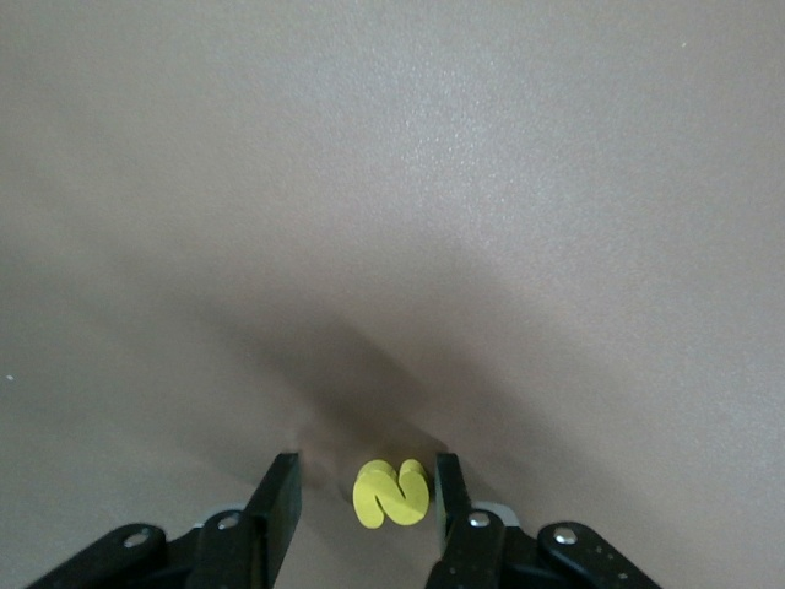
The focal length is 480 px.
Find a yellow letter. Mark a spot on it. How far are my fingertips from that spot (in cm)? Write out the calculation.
Where the fingertips would meet: at (366, 479), depth ≈ 16.4 cm
Yellow letter: at (380, 496), depth ≈ 15.3 cm
Forward = object depth - fingertip depth = 15.3 - 16.4 = -1.1 cm
Right of the fingertips ≈ 0.5 cm
Down from the fingertips ≈ 0.1 cm
Total distance = sqrt(forward^2 + right^2 + down^2) = sqrt((-1.1)^2 + 0.5^2 + 0.1^2) = 1.2 cm
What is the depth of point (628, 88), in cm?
14.1
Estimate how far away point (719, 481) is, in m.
0.155
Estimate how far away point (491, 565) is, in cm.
9.2
